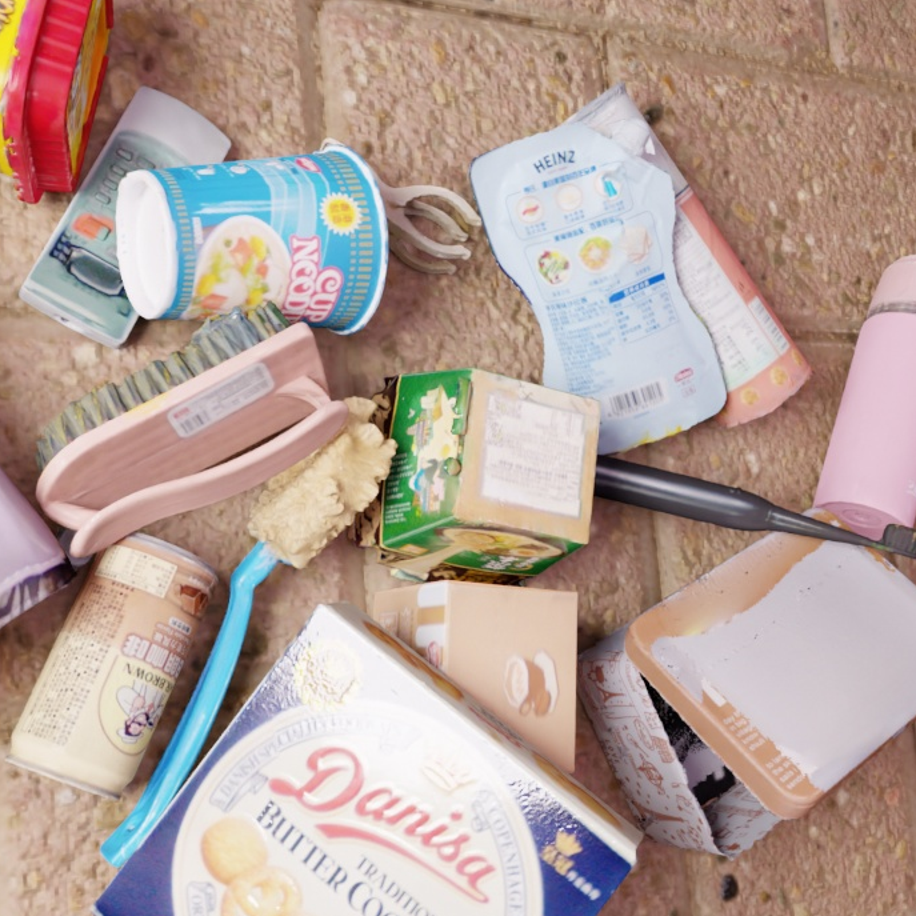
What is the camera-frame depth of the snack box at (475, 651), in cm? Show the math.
Edge pixels: (370, 595), (575, 760)
Real span parallel to the image plane ≈ 13.8 cm
Span in pixels = sqrt((575 - 370)^2 + (760 - 595)^2) = 263 px
Focal length ≈ 1220 px
Depth = focal length * real span / span in pixels = 1220 * 13.8 / 263 = 64.0 cm
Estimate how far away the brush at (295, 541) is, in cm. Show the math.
Edge pixels: (381, 428), (100, 848)
Real span parallel to the image plane ≈ 25.1 cm
Span in pixels = sqrt((381 - 100)^2 + (848 - 428)^2) = 505 px
Depth = focal length * real span / span in pixels = 1220 * 25.1 / 505 = 60.6 cm
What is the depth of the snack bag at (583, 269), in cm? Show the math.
Edge pixels: (551, 130), (653, 442)
Real span parallel to the image plane ≈ 19.1 cm
Span in pixels = sqrt((653 - 551)^2 + (442 - 130)^2) = 328 px
Depth = focal length * real span / span in pixels = 1220 * 19.1 / 328 = 71.0 cm
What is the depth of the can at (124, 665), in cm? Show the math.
Edge pixels: (168, 542), (59, 782)
Real span parallel to the image plane ≈ 12.4 cm
Span in pixels = sqrt((168 - 59)^2 + (782 - 542)^2) = 264 px
Depth = focal length * real span / span in pixels = 1220 * 12.4 / 264 = 57.3 cm
